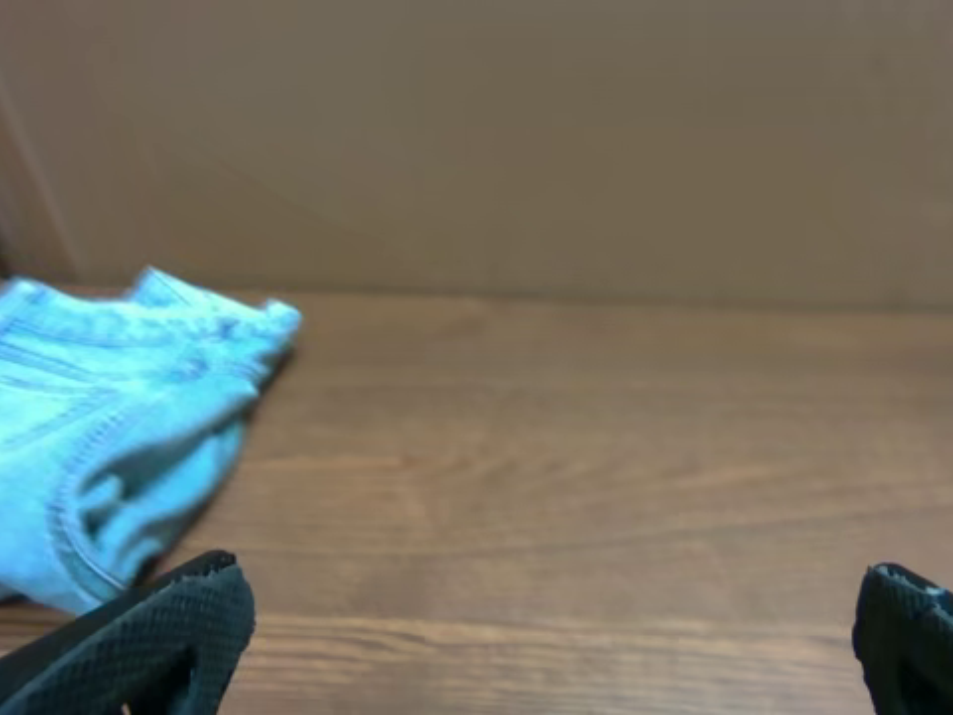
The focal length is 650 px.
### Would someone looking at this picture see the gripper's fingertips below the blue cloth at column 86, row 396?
yes

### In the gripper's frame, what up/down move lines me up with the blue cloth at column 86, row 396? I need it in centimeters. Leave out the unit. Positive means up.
-11.8

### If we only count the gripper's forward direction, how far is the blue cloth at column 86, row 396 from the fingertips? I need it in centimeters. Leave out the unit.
26.5

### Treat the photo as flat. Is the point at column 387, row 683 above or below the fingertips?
below

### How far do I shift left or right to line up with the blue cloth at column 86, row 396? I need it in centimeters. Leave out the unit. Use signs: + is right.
-28.3

